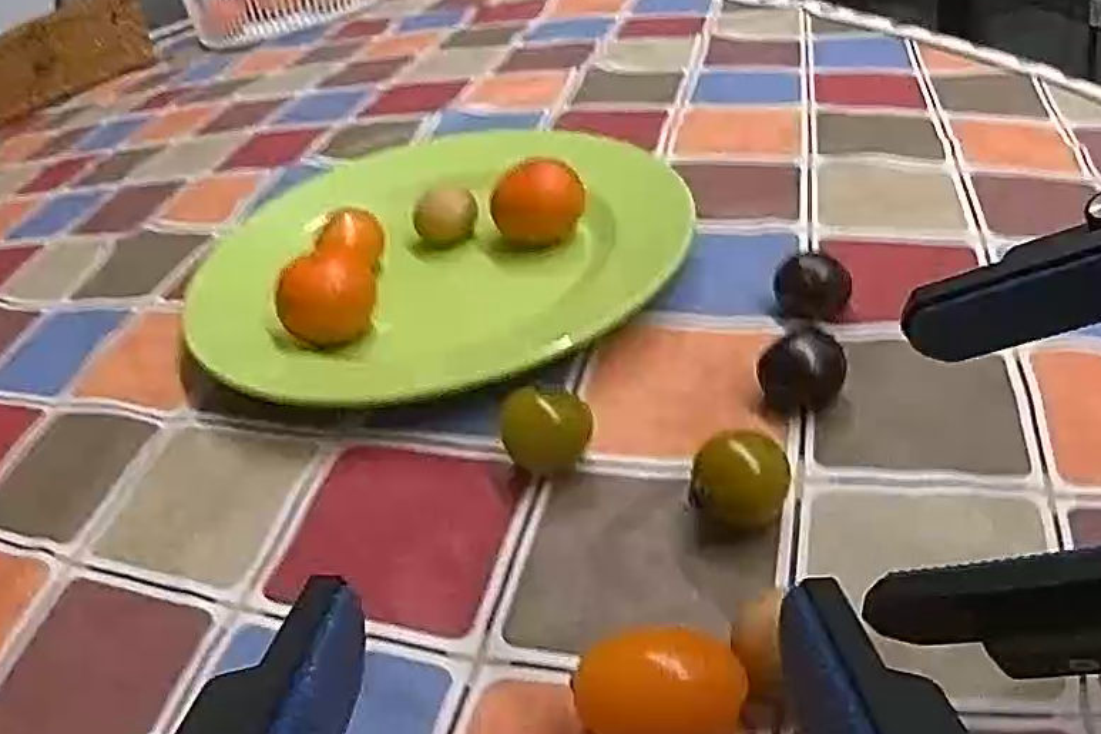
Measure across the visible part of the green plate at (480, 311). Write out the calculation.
Real size ~ 21.4 cm
Edge pixels: (186, 338), (690, 194)
Size in the image = sqrt((690 - 186)**2 + (338 - 194)**2) = 524 px
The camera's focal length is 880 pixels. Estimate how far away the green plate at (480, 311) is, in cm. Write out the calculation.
Depth = focal length * real size / size in the image = 880 * 21.4 / 524 = 35.9 cm
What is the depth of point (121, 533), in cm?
26.7
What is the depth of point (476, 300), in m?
0.34
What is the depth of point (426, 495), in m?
0.27
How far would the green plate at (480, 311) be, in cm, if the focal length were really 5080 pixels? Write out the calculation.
Depth = focal length * real size / size in the image = 5080 * 21.4 / 524 = 207.5 cm
